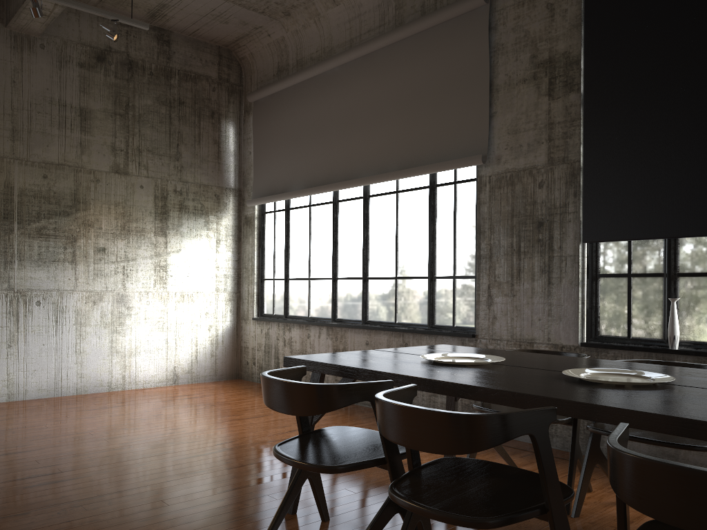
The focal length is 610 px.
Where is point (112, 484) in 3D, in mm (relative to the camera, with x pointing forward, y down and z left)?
(4468, 1461, 1762)

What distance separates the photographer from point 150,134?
8.85 meters

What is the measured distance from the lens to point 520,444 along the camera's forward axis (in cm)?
580

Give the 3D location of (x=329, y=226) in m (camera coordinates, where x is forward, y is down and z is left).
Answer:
(8.33, -0.80, 0.32)

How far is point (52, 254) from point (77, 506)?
4870 mm

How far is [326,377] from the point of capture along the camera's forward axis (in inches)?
321

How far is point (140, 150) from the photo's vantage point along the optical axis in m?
8.76

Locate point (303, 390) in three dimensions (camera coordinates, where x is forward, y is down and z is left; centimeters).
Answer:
(296, 51, 24)

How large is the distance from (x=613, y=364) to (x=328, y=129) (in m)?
5.46

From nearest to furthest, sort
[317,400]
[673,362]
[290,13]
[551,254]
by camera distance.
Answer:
1. [317,400]
2. [673,362]
3. [551,254]
4. [290,13]

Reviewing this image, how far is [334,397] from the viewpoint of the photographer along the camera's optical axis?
2941mm

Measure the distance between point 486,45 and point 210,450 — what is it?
188 inches

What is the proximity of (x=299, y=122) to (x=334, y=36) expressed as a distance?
1230 mm

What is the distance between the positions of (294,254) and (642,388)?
654 centimetres

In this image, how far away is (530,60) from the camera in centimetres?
590

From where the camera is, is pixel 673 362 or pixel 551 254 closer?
pixel 673 362

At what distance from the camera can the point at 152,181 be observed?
8.88 m

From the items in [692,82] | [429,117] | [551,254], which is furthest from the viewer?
[429,117]

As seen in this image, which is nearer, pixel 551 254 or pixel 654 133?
pixel 654 133

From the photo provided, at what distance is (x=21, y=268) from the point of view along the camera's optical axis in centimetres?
774

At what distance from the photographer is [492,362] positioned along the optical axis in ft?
12.5

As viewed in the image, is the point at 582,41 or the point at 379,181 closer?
the point at 582,41

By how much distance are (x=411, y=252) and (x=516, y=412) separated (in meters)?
4.94
